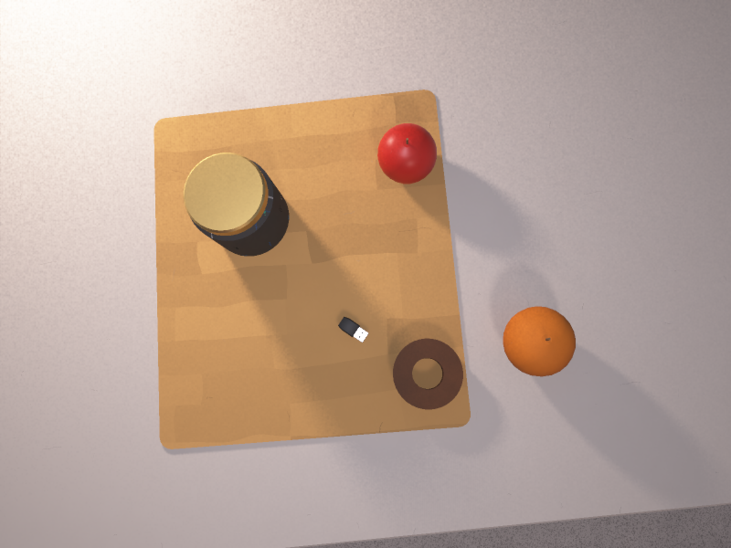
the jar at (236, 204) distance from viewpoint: 53.6 cm
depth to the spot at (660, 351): 58.8 cm
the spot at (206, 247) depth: 63.8 cm
